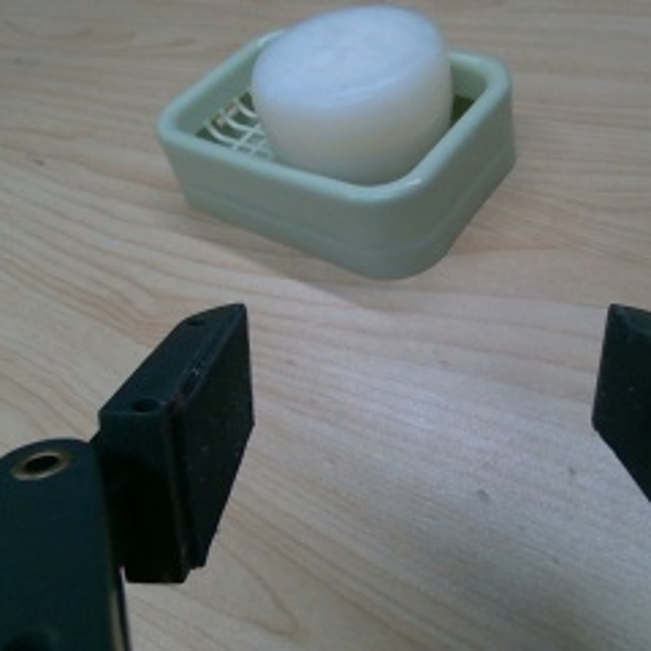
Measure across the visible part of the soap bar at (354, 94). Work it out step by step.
Actual span ≈ 6.5 cm
Endpoints: (250, 94), (451, 94)
Span in the image = 451 - 250 = 201 px
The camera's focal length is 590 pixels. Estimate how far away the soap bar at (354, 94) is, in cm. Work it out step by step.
Distance from the camera = focal length × actual span / span in the image = 590 × 6.5 / 201 = 19.1 cm
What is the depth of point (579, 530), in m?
0.138
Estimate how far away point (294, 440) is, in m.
0.166
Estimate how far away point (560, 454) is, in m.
0.150
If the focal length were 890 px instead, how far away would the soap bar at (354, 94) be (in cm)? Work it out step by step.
Distance from the camera = focal length × actual span / span in the image = 890 × 6.5 / 201 = 28.8 cm
